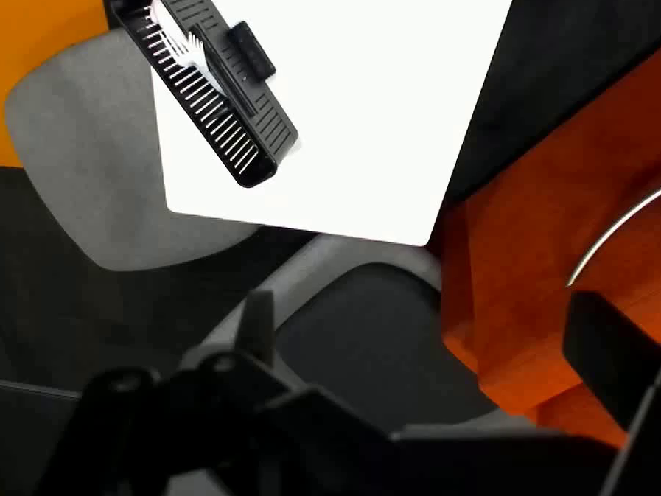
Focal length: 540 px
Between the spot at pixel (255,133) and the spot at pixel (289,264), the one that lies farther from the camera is the spot at pixel (289,264).
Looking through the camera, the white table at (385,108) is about 716 millimetres away.
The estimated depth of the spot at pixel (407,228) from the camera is 804 millimetres.
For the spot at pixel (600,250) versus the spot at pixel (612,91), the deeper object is the spot at pixel (612,91).
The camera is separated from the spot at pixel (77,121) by 1093 millimetres.
